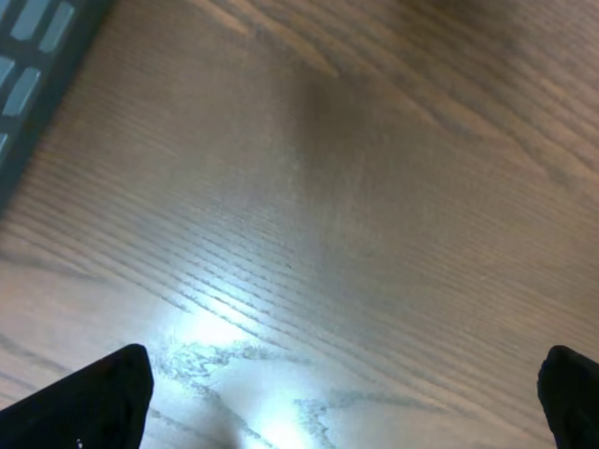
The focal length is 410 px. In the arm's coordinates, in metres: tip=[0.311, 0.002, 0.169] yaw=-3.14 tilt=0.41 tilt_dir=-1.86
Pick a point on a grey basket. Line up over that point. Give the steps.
Grey basket: pixel (14, 40)
Where the gripper would land: (309, 256)
Gap right in the picture ≈ -0.134 m
Gap up in the picture ≈ 0.107 m
Picture right, in the arm's axes = (cos(yaw), sin(yaw)) = (cos(-3.14), sin(-3.14)) = (-1.000, -0.002)
Picture up, in the arm's axes = (-sin(yaw), cos(yaw)) = (0.002, -1.000)
Move = gap right * picture right + gap up * picture up = -0.134 * (-1.000, -0.002) + 0.107 * (0.002, -1.000) = (0.134, -0.107) m
Goal = tip + move = (0.311, 0.002) + (0.134, -0.107) = (0.445, -0.105) m
Distance to move = sqrt(0.134^2 + (-0.107)^2) = 0.171 m
Already lined up (within 0.02 m)? 0.171 >= 0.02, so no
